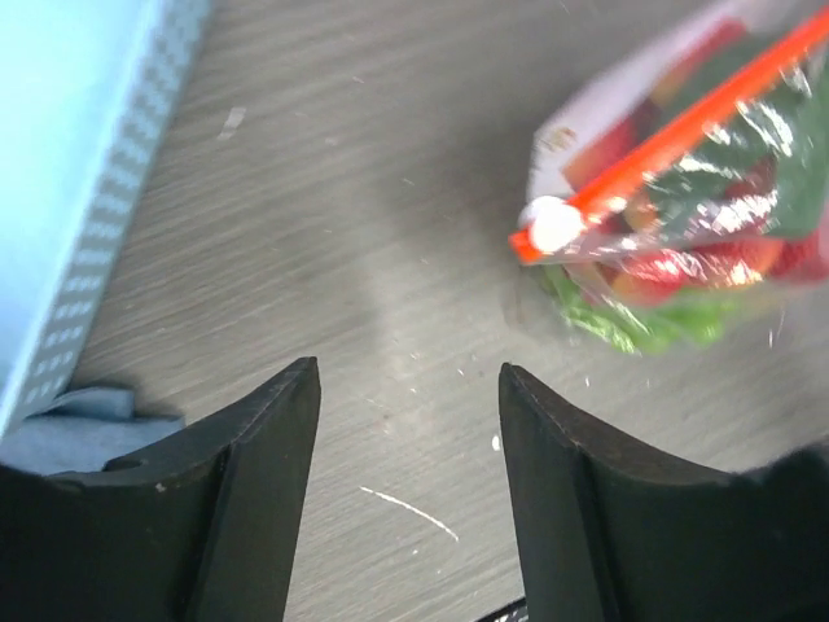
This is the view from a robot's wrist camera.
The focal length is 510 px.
Question: can u tell if the light blue basket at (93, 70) is left or right of gripper
Answer: left

Question: Tell me the distance from the camera to the light blue basket. In centimeters, please. Round it. Say it as you would aloud.
Answer: twenty-nine centimetres

